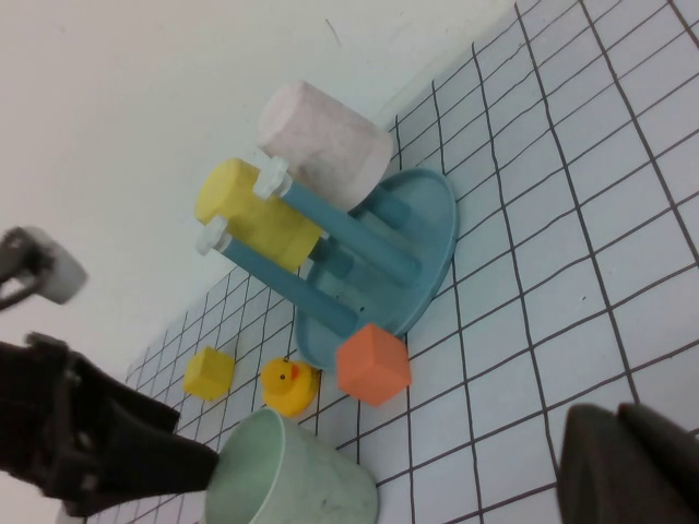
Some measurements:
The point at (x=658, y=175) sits 0.353 m from the camera.
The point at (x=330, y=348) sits 0.500 m from the camera.
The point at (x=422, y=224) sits 0.491 m from the camera.
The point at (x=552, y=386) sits 0.339 m from the camera.
